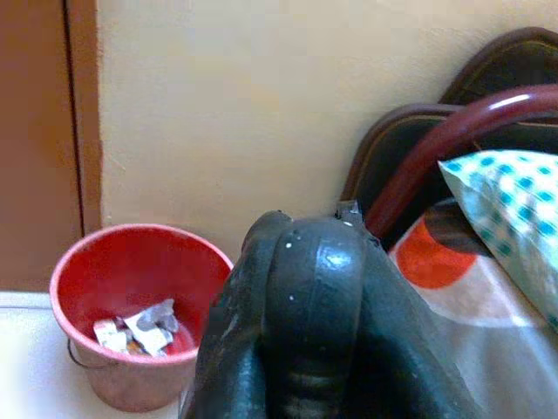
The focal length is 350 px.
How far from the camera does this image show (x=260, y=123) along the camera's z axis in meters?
0.562

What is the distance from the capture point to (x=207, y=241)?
72.7cm

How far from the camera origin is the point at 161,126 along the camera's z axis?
552 mm

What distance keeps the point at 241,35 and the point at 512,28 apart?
1.252ft

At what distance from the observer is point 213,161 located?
23.70 inches

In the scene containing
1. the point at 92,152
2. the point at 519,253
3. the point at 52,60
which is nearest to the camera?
the point at 519,253

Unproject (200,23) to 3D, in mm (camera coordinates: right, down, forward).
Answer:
(-101, -235, 459)

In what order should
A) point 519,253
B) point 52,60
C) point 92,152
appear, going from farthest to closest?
point 92,152 > point 52,60 > point 519,253

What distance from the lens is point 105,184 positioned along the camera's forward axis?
0.620 metres

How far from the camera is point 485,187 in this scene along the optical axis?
16.99 inches

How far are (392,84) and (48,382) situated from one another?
822mm

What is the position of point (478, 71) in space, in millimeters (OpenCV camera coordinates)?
(293, -195, 517)

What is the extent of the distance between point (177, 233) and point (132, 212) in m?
0.092

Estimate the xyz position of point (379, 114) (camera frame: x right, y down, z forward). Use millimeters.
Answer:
(163, -145, 572)

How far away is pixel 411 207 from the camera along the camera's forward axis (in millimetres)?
535

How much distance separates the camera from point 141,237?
67.7cm

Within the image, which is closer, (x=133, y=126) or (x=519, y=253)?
(x=519, y=253)

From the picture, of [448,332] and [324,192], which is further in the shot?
[324,192]

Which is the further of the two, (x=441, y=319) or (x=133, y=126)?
(x=133, y=126)

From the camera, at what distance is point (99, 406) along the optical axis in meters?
0.672

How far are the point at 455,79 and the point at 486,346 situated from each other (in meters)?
0.381

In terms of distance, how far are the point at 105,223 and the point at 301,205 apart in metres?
0.375

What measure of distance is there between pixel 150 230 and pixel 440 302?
507 mm
